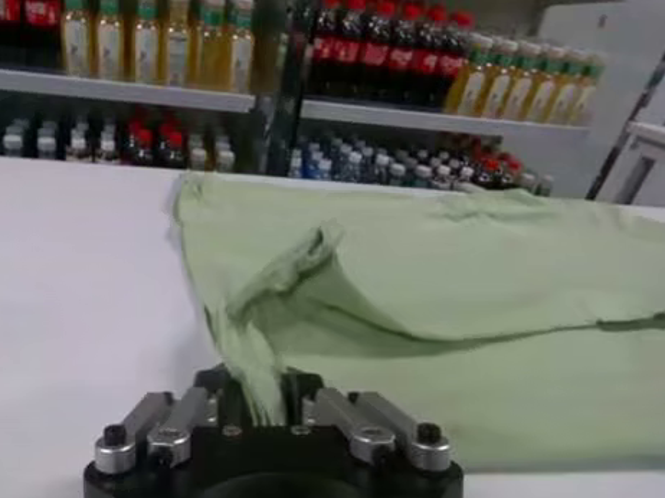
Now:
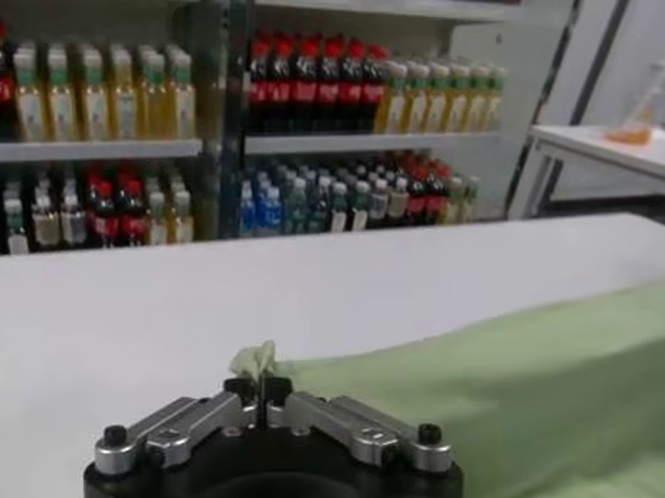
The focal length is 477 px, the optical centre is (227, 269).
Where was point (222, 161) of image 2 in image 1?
[273, 127]
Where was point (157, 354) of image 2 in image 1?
[177, 286]
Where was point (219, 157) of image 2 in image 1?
[271, 121]
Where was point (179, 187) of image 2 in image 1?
[223, 147]
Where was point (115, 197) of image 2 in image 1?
[155, 149]
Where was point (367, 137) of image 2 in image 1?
[437, 115]
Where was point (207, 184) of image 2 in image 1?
[255, 149]
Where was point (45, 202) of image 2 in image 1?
[80, 144]
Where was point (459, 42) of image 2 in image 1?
[552, 23]
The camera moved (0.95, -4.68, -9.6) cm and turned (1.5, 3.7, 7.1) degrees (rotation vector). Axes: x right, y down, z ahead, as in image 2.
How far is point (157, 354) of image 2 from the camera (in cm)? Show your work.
Same point in image 1: (177, 286)
Lens distortion: small
Corrected for the turn = (177, 286) rotated by (-1.5, -3.7, -7.1) degrees = (149, 307)
Disparity in y = 307 − 354 = -47 px
Pixels from centre = 307 − 269 = 38 px
Depth = (focal length × move down − pixels from centre × move ahead) ÷ disparity = (477 × (-4.68) − 38 × (-9.6)) ÷ (-47) = (-2232.36 − (-364.8)) ÷ (-47) = -1867.56 ÷ (-47) = 39.7 cm
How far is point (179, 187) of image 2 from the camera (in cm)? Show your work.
Same point in image 1: (223, 147)
Lens distortion: small
Corrected for the turn = (223, 147) rotated by (-1.5, -3.7, -7.1) degrees = (178, 163)
Disparity in y = 163 − 187 = -24 px
Pixels from centre = 163 − 269 = -106 px
Depth = (focal length × move down − pixels from centre × move ahead) ÷ disparity = (477 × (-4.68) − (-106) × (-9.6)) ÷ (-24) = (-2232.36 − 1017.6) ÷ (-24) = -3249.96 ÷ (-24) = 135.4 cm
